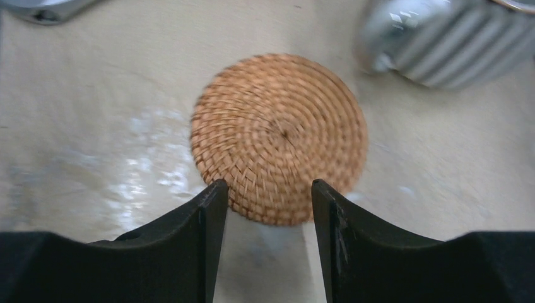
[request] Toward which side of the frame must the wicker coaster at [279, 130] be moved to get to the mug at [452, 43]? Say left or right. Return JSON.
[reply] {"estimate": "right"}
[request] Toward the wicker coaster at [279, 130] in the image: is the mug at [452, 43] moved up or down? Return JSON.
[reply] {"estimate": "down"}
